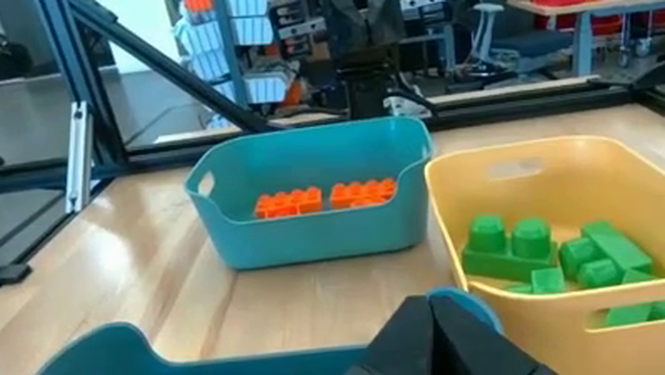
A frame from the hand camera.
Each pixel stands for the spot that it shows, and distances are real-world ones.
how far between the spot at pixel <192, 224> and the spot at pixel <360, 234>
8.6 inches or so.

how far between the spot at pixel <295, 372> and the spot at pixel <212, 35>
102.2 inches or so.

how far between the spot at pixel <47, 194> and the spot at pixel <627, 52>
181.8 inches or so.

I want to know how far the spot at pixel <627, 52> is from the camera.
Close to 167.8 inches.

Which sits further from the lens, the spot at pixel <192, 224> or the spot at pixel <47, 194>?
The farther one is the spot at pixel <47, 194>.

